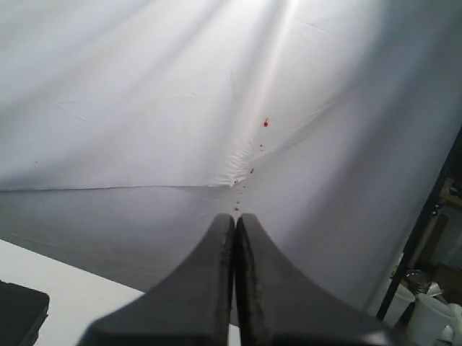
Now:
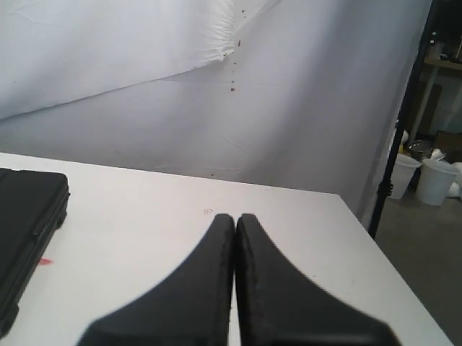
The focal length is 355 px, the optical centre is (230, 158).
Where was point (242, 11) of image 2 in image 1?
[260, 145]
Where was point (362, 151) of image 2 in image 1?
[352, 299]
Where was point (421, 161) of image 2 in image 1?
[416, 295]
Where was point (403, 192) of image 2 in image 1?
[394, 324]
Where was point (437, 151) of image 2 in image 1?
[435, 285]
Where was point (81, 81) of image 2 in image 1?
[97, 173]
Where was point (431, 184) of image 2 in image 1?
[424, 323]
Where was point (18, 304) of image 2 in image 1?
out of view
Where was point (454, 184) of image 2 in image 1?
[448, 327]
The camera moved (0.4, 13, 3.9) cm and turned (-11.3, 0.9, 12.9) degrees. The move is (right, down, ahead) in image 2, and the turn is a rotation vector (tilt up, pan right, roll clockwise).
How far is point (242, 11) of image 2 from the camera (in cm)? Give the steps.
In image 1: (260, 145)
Lens distortion: small
Without the rotation = (260, 145) rotated by (11.3, -0.9, -12.9) degrees = (243, 68)
Disparity in y = 68 − 11 = 57 px
Pixels from centre = 68 − 158 = -90 px
Depth = (focal length × move down − pixels from centre × move ahead) ÷ disparity = (355 × 13 − (-90) × 3.9) ÷ 57 = (4615 − (-351)) ÷ 57 = 4966 ÷ 57 = 87.1 cm
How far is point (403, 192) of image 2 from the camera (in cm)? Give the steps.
In image 1: (394, 324)
Lens distortion: small
Without the rotation = (394, 324) rotated by (11.3, -0.9, -12.9) degrees = (401, 208)
Disparity in y = 208 − 192 = 16 px
Pixels from centre = 208 − 158 = 50 px
Depth = (focal length × move down − pixels from centre × move ahead) ÷ disparity = (355 × 13 − 50 × 3.9) ÷ 16 = (4615 − 195) ÷ 16 = 4420 ÷ 16 = 276.2 cm
